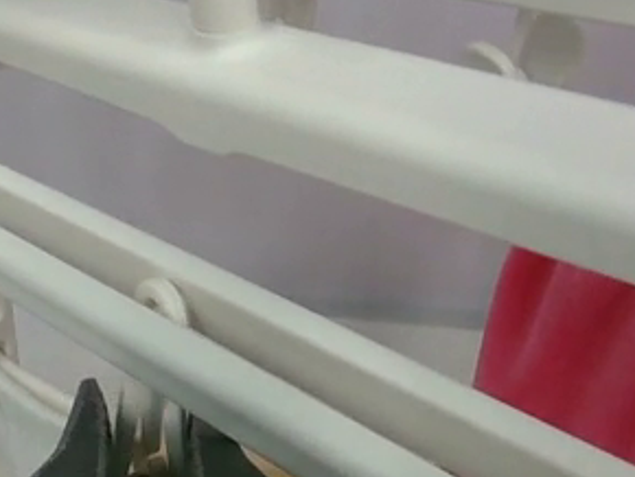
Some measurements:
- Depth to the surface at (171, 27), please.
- Roughly 0.15 meters.
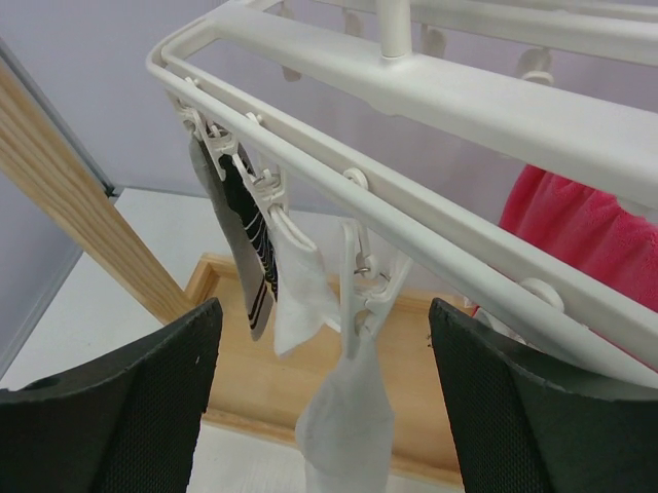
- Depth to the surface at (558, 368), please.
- Roughly 0.08 meters.
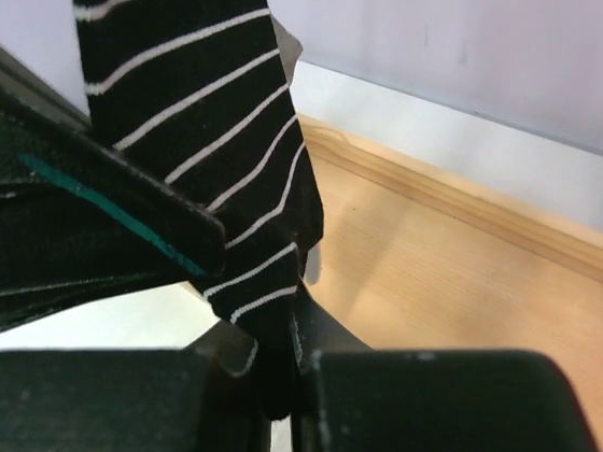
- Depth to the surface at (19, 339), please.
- Roughly 0.43 meters.
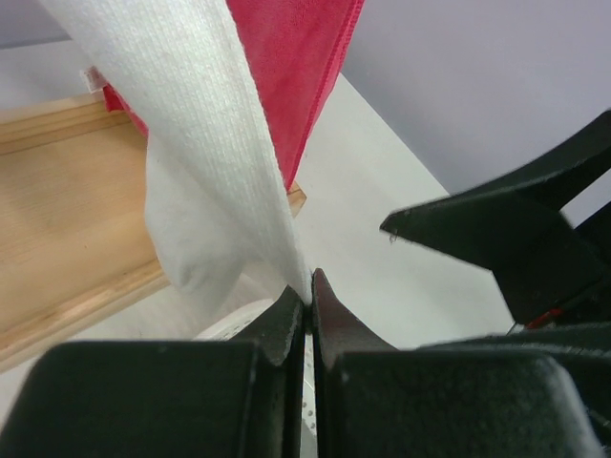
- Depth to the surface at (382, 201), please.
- Roughly 0.58 meters.
